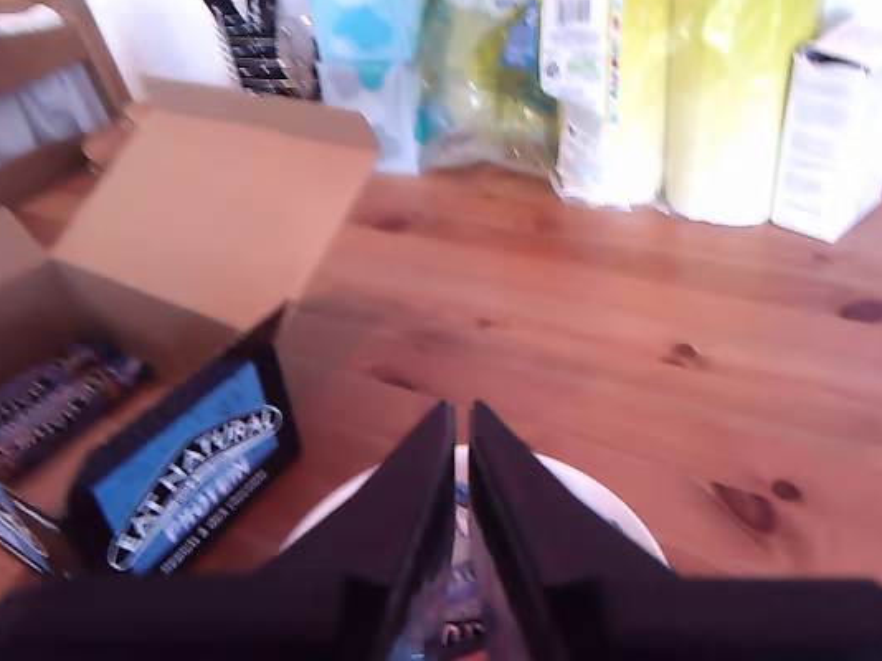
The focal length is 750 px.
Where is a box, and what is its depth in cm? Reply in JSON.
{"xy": [839, 119], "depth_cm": 57.5}
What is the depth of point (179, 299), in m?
0.485
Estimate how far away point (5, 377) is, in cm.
55.0
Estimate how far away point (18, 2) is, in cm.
100.7
